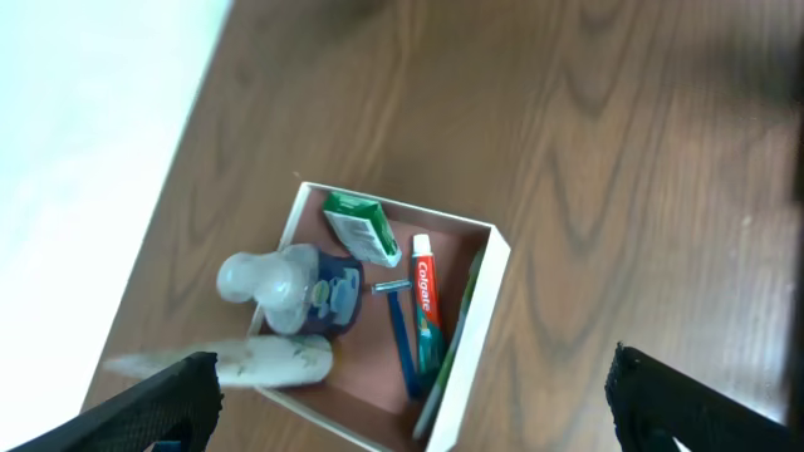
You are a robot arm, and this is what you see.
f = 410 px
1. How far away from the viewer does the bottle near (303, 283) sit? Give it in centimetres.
34.4
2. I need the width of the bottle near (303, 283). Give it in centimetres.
7.7
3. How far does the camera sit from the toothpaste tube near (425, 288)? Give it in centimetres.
39.8
